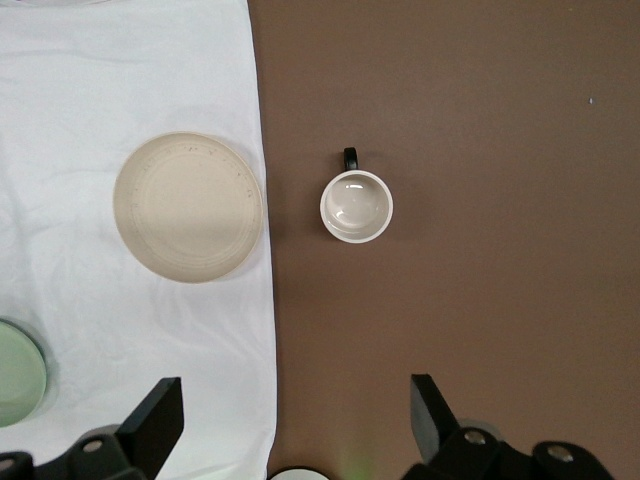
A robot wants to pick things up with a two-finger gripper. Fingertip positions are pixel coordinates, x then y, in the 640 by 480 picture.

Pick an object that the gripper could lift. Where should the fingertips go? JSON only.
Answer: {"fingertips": [[371, 196], [392, 184]]}

